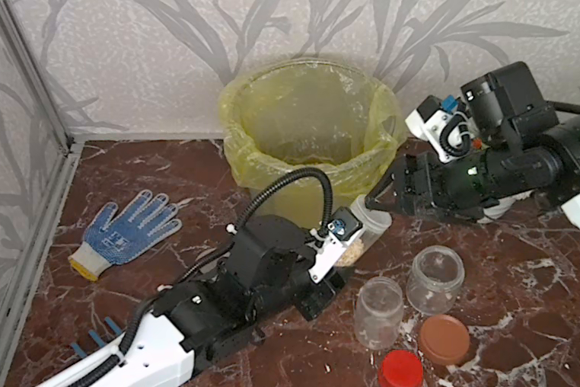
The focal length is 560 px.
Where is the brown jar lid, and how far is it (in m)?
(443, 340), 0.921 m
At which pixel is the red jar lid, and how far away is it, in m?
(401, 372), 0.886 m
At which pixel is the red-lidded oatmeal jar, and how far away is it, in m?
(377, 308), 0.843 m
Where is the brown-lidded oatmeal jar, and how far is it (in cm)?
(433, 283), 88.8 cm
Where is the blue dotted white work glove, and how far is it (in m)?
(112, 240), 1.059 m
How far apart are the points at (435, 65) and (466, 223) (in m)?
0.582
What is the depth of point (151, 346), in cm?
51.2
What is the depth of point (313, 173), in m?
0.587
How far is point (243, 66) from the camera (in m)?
1.133
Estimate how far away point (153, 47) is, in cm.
109.7
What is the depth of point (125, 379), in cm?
48.5
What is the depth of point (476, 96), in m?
0.562
